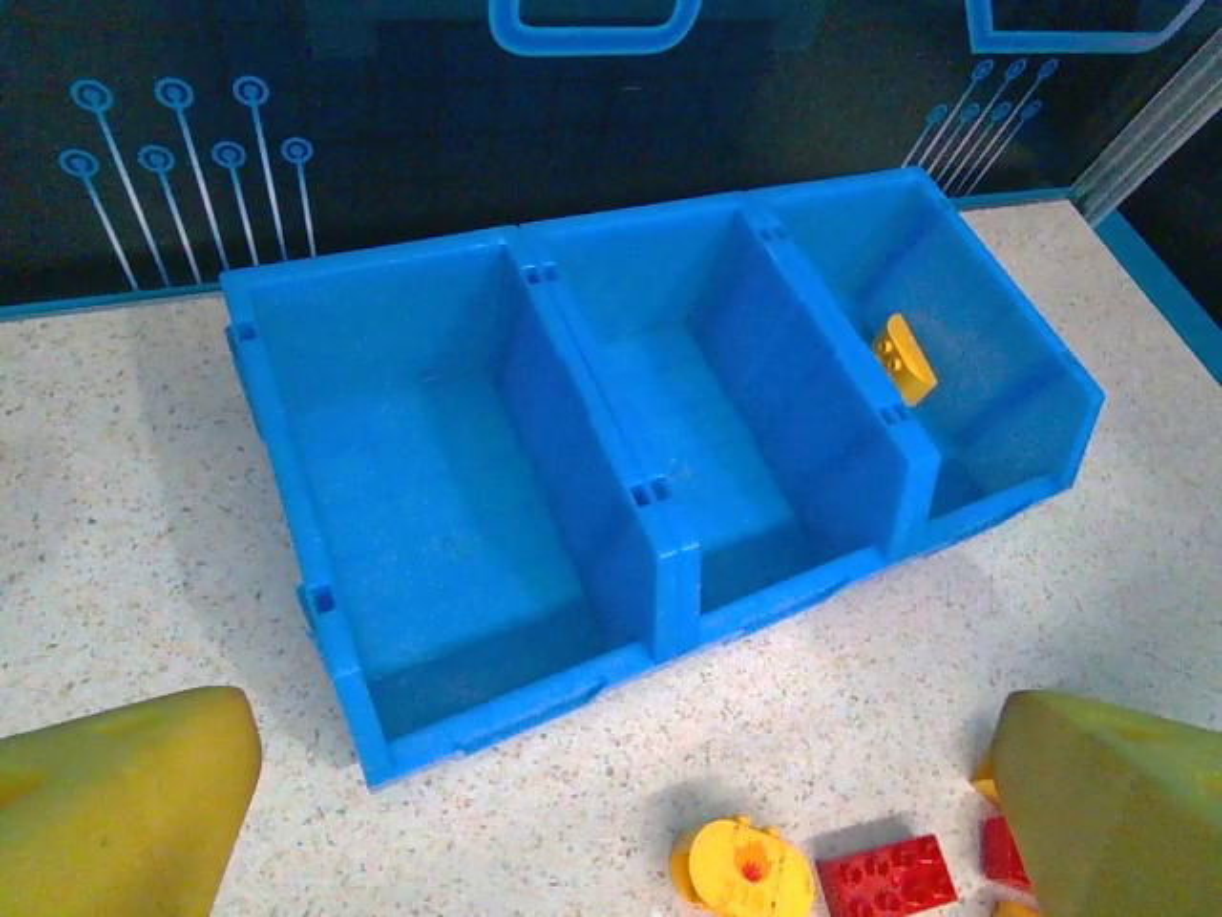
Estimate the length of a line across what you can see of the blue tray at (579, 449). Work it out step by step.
Real size ≈ 24.3 cm
Edge pixels: (598, 215), (748, 630)
Size in the image = √((748 − 598)² + (630 − 215)²) = 441 px
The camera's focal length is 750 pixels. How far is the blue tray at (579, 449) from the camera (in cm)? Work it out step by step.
Distance = focal length × real size ÷ size in the image = 750 × 24.3 ÷ 441 = 41.3 cm
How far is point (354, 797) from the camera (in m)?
0.355
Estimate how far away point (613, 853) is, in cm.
36.9
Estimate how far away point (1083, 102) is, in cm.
66.8
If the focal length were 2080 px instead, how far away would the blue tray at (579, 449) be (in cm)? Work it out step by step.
Distance = focal length × real size ÷ size in the image = 2080 × 24.3 ÷ 441 = 114.6 cm
